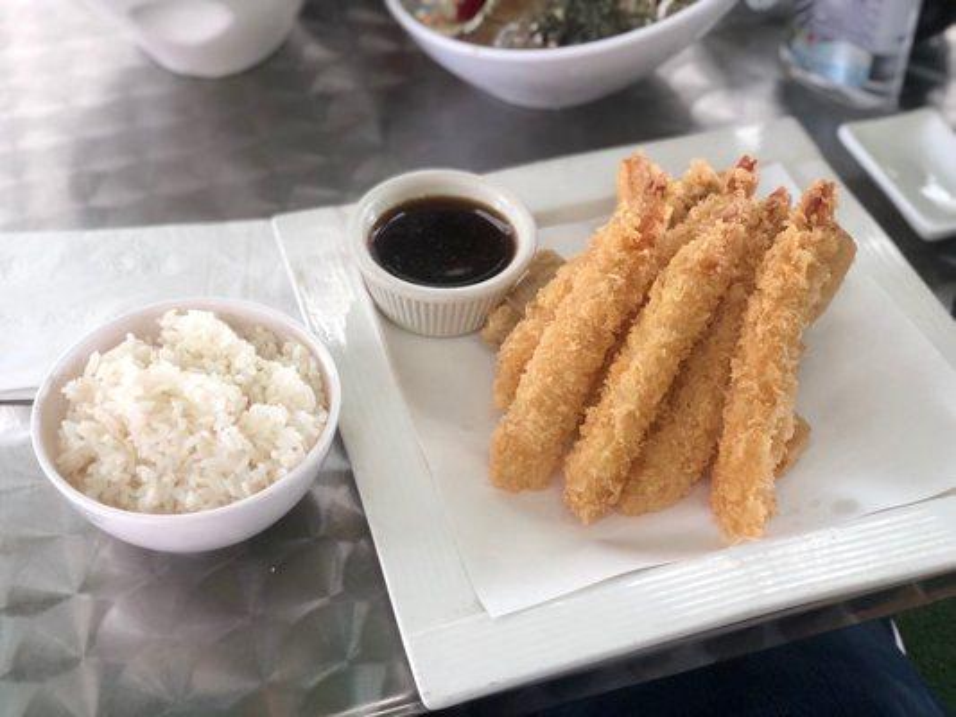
* **the white rice bowl near 189,414 span across (inches):** 4
* **physical length of the dark dipping sauce near 442,242 (inches):** 2
* **the white ceramic dish near 199,520_width (inches):** 4
* **lens-to-breaded shrimp near 772,364 distance (inches):** 24
* **true length of the bowl rim near 210,307 (inches):** 5
* **straight-line distance the breaded shrimp near 772,364 to the white ceramic dish near 199,520 (inches):** 8
